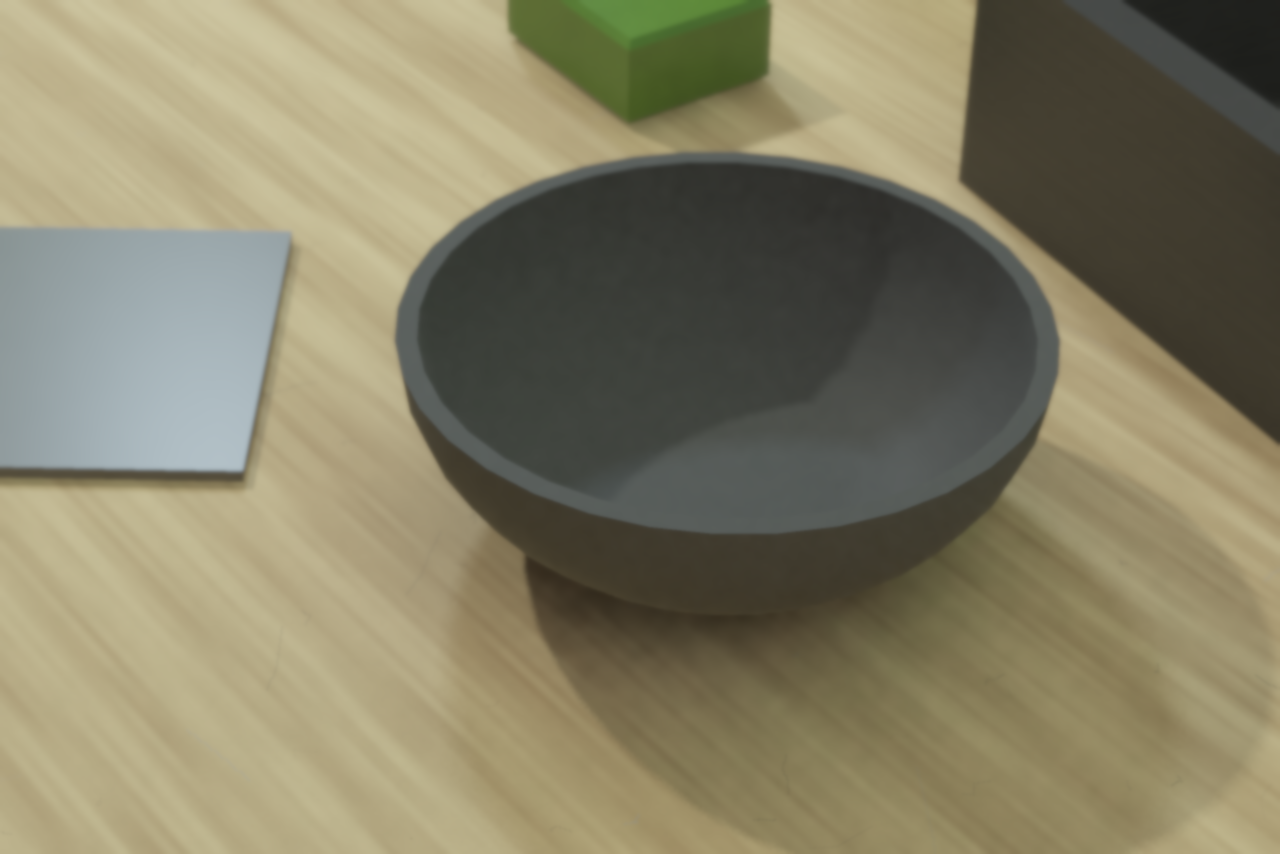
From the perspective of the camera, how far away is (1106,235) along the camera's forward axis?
41.3cm

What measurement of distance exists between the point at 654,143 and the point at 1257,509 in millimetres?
129

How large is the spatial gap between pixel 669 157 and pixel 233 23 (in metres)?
0.127

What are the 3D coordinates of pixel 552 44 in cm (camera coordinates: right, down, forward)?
(-1.5, -6.7, 47.0)

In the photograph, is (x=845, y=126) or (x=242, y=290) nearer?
(x=242, y=290)

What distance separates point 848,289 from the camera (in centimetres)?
39.2

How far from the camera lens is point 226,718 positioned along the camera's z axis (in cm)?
34.0

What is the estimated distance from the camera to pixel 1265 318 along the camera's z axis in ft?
1.258

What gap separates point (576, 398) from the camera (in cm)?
38.6

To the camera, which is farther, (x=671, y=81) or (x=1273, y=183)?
(x=671, y=81)

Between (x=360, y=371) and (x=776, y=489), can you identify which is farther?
(x=360, y=371)

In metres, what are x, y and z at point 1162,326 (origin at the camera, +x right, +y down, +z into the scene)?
(0.079, -0.015, 0.406)

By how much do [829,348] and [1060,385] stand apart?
3.6 centimetres

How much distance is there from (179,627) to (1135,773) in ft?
0.411

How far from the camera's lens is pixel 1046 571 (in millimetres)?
366

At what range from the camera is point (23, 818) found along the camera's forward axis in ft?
1.069

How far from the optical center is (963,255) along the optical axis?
37.8cm
